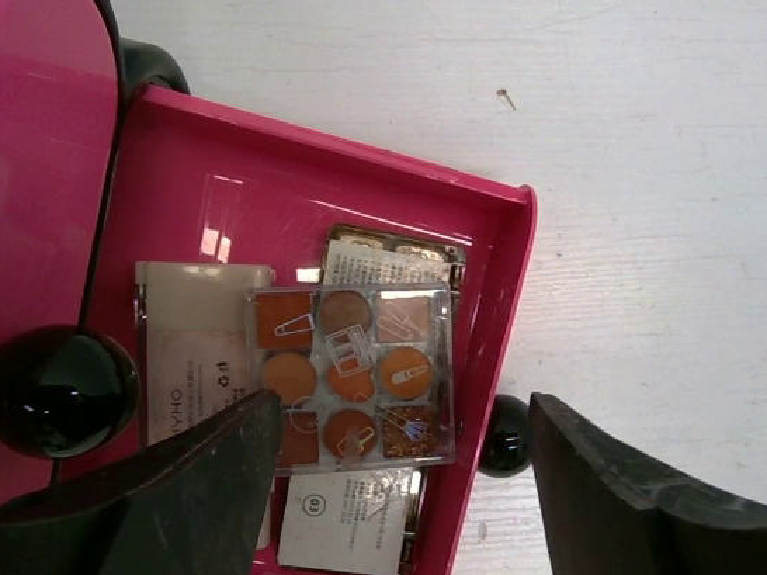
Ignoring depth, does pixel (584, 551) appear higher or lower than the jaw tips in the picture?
In the picture, pixel (584, 551) appears lower than the jaw tips.
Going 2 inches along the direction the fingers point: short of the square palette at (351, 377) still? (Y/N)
N
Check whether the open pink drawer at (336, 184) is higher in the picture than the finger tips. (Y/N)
Y.
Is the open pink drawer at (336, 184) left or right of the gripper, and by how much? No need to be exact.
1 inch to the left or so.
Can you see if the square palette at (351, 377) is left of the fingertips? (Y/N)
Y
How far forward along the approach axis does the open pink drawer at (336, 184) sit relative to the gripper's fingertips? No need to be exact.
Still 4 inches.
